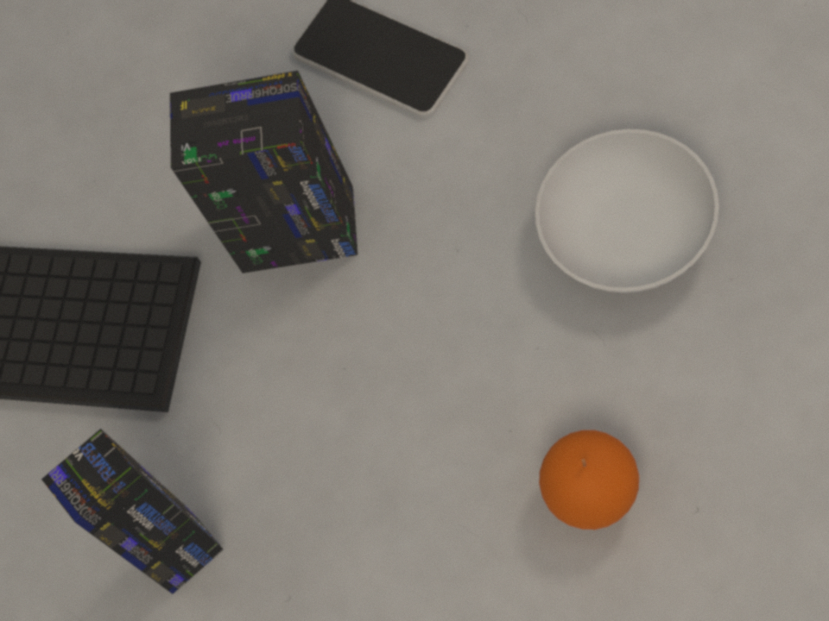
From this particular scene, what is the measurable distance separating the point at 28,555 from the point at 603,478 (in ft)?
1.469

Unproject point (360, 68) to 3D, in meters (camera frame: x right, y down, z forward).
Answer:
(-0.045, -0.202, 1.319)

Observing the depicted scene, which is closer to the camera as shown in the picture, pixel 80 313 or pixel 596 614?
pixel 596 614

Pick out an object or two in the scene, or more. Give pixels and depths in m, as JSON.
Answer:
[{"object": "box", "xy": [131, 512], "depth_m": 1.042}]

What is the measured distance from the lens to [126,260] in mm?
1279

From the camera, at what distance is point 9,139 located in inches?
53.87

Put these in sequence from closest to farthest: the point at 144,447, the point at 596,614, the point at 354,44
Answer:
the point at 596,614, the point at 144,447, the point at 354,44

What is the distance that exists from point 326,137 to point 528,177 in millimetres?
170

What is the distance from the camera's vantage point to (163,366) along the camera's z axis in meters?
1.234

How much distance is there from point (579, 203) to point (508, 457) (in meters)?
0.211

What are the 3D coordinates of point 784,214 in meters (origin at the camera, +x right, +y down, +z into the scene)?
(0.281, -0.073, 1.201)

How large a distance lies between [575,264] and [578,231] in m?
0.034

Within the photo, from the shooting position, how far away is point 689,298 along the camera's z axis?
1188 mm

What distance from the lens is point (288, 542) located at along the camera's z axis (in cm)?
117.0

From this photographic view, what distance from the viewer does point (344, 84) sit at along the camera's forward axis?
4.347 feet

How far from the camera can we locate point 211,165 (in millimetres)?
1113

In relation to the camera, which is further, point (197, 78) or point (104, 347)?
point (197, 78)

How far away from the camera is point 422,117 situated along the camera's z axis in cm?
129.5
